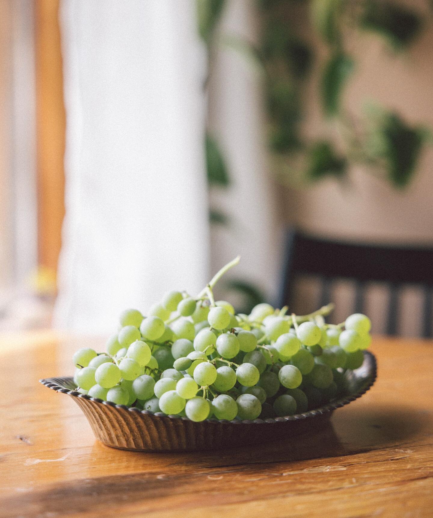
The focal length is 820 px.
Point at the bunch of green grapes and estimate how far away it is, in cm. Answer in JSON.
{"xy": [222, 358], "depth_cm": 61.0}
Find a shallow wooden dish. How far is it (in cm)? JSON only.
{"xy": [205, 431], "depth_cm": 58.3}
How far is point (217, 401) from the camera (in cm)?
57.0
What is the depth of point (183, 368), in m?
0.591
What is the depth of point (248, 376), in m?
0.579
